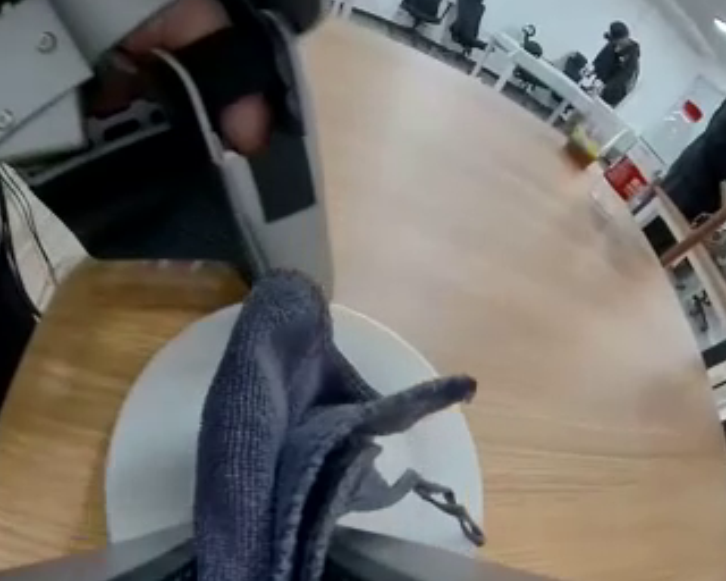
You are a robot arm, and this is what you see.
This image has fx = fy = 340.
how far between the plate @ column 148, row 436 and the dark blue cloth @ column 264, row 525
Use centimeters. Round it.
about 6 centimeters
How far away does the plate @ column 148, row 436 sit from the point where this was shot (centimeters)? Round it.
about 10 centimeters
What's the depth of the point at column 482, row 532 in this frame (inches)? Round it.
about 6 inches
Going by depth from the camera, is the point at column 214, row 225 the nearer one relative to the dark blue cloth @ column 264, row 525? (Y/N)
N
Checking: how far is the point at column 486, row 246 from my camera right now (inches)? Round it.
about 11 inches
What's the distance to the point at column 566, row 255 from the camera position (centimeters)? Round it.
about 35 centimeters
